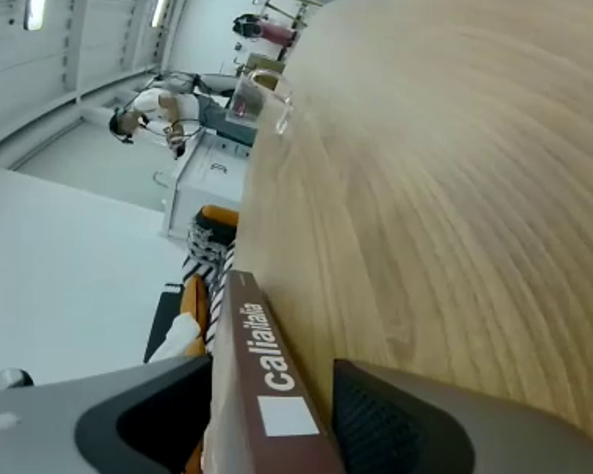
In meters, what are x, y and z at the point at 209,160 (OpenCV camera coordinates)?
(-0.599, -0.537, 1.548)

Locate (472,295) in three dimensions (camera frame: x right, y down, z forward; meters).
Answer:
(0.061, 0.020, 0.072)

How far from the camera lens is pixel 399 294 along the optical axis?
0.101m

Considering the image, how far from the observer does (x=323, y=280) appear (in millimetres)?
158

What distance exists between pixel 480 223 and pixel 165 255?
158.8 cm

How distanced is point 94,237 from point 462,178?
171.4 centimetres

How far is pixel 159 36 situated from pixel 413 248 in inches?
223.16

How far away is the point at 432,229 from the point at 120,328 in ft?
4.414

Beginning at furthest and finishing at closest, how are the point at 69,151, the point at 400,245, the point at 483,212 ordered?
1. the point at 69,151
2. the point at 400,245
3. the point at 483,212

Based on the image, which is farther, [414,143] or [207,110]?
[207,110]

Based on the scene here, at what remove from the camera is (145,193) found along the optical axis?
1796 mm

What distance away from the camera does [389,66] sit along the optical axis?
0.492 ft

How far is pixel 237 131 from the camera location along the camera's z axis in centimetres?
169.9

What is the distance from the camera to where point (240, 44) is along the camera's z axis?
147.21 inches

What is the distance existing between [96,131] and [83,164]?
0.774m

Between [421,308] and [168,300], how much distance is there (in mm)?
1308

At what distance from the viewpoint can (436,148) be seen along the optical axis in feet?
0.336

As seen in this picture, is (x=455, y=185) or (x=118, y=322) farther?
(x=118, y=322)

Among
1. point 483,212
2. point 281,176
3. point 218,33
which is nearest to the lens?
point 483,212

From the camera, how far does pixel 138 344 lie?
3.132 ft

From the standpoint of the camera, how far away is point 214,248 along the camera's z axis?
3.229 feet

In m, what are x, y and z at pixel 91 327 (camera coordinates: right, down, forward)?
(-0.995, 0.443, 0.873)

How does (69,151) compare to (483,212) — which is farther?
(69,151)
